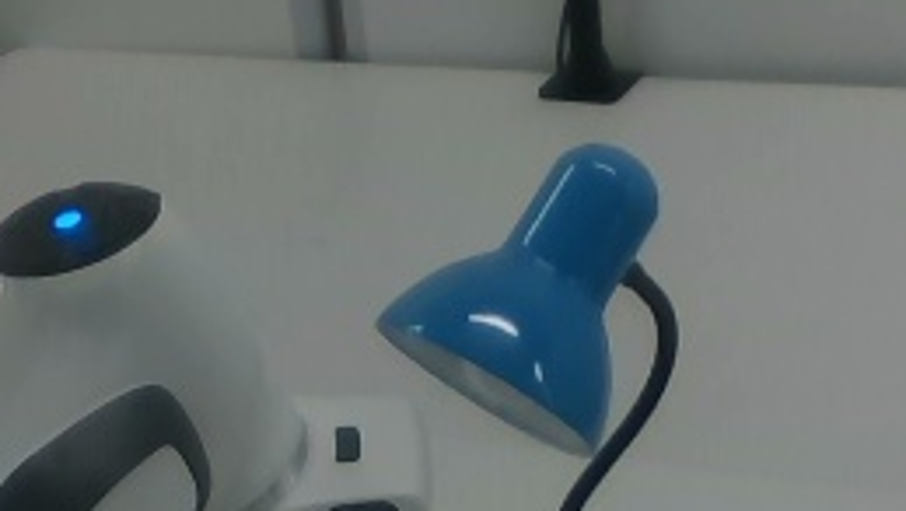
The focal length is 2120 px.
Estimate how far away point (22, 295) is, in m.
0.770
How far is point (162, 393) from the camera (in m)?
0.791
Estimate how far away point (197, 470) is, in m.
0.801
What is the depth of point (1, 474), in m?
0.754
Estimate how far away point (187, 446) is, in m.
0.797
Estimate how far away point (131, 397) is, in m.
0.780
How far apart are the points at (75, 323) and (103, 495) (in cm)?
6.4
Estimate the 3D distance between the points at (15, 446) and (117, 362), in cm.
5.0
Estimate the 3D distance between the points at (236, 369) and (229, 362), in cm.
0.5
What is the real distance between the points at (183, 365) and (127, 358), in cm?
2.6
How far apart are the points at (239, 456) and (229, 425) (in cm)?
1.7
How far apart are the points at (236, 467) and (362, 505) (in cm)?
5.5
